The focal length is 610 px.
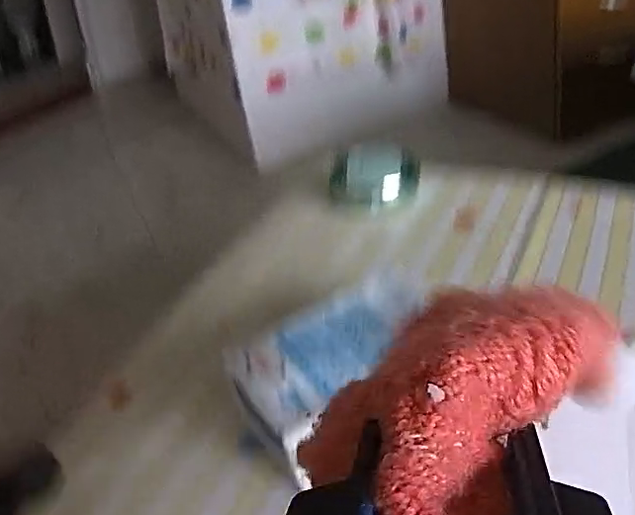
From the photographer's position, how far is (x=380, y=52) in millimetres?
1533

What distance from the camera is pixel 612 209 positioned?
0.39 meters

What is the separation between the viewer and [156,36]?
2783 millimetres

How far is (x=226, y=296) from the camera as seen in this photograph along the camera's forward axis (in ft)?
1.28

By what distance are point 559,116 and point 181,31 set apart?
3.737 ft

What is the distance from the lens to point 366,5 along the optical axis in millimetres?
1452

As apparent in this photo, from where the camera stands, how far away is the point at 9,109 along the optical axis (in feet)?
9.79

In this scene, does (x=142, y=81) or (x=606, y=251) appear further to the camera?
(x=142, y=81)

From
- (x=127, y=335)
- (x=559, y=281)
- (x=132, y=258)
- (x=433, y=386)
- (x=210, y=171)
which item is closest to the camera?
(x=433, y=386)

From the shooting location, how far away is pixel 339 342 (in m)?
0.28

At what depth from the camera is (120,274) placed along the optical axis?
128.9cm

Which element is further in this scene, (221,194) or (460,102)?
(460,102)

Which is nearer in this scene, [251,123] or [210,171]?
[251,123]

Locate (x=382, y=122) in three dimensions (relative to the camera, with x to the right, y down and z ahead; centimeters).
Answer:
(16.8, -36.9, 162.9)

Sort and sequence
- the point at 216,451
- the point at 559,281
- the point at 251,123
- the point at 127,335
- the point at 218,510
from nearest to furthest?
the point at 218,510 → the point at 216,451 → the point at 559,281 → the point at 127,335 → the point at 251,123

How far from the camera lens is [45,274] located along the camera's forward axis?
137.1cm

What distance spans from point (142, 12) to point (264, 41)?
164.0 centimetres

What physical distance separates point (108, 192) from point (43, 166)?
1.780ft

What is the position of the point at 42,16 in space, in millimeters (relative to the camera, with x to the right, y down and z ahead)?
(-1877, -1563, 3513)

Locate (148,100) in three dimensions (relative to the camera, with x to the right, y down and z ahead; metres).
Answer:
(-0.705, -0.634, 2.376)

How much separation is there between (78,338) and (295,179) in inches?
25.40

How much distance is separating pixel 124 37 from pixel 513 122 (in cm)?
205.4

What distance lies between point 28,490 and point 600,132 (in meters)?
1.52
